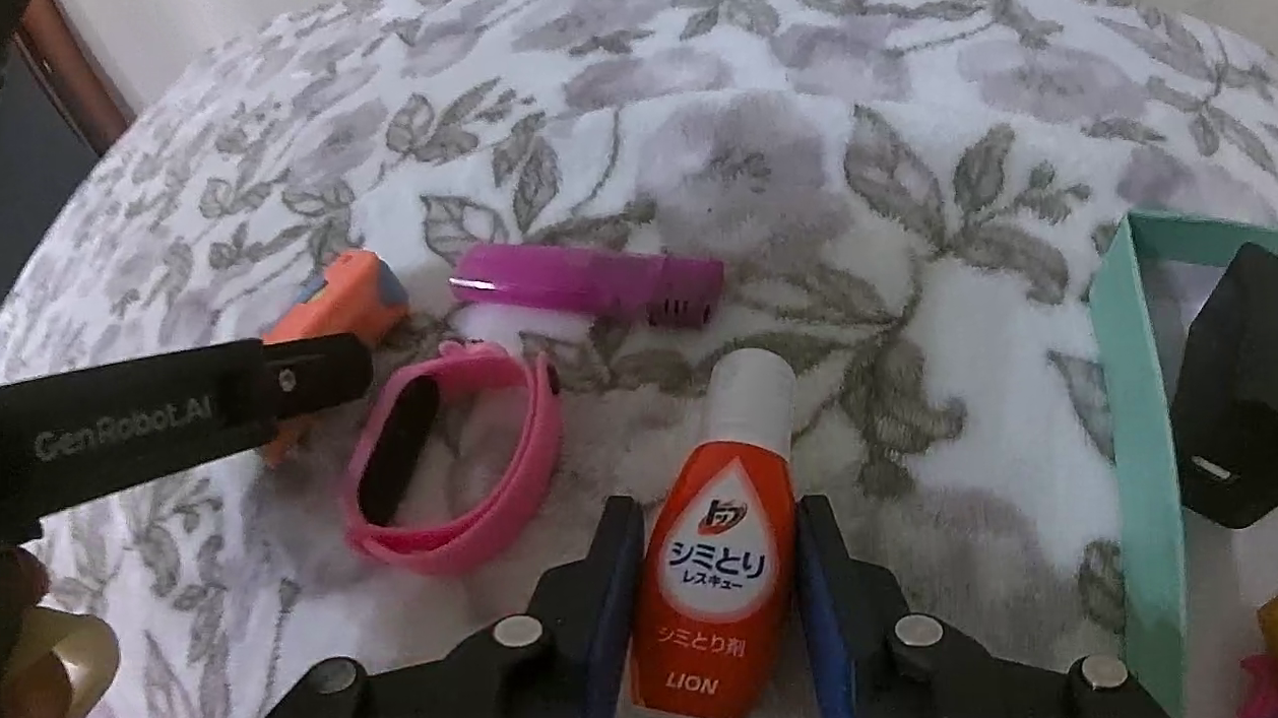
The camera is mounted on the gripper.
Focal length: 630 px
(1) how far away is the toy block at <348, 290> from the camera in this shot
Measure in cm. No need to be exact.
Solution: approx. 16 cm
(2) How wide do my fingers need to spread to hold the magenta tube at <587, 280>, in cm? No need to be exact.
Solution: approx. 2 cm
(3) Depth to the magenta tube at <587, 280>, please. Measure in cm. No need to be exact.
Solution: approx. 16 cm
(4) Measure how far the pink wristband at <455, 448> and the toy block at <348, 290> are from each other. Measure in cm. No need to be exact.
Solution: approx. 6 cm
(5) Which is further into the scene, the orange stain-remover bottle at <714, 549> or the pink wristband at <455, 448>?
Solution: the pink wristband
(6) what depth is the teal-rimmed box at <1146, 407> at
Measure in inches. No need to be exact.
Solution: approx. 4 in
